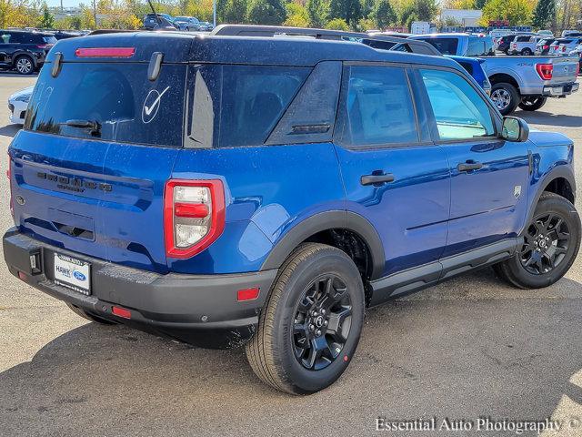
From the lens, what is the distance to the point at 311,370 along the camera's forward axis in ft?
11.5

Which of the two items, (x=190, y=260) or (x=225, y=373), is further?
(x=225, y=373)

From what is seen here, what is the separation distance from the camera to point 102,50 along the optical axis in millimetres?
3391

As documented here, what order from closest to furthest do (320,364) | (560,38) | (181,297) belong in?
(181,297)
(320,364)
(560,38)

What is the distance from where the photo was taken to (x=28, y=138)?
3.65m

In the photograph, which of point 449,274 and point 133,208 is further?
point 449,274

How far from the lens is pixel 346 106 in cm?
362

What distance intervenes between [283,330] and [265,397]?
480 mm

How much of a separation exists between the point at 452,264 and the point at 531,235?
1.23 meters

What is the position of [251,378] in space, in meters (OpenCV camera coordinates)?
(-0.22, 0.90, 3.71)

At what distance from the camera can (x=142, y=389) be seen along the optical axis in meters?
3.56

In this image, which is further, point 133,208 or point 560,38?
point 560,38

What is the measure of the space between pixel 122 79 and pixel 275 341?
151 cm

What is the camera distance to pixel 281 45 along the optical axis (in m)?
3.35

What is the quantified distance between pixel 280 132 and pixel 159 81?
2.07 ft

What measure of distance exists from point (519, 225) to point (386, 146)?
5.32 ft

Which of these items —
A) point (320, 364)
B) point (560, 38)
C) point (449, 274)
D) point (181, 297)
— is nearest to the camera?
point (181, 297)

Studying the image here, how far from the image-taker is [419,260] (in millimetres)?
4109

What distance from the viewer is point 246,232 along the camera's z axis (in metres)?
3.05

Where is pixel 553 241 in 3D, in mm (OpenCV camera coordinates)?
(2118, 187, 5320)

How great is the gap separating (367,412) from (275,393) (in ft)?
1.68

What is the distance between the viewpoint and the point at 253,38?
128 inches

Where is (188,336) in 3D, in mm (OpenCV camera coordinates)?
(-488, 562, 3145)
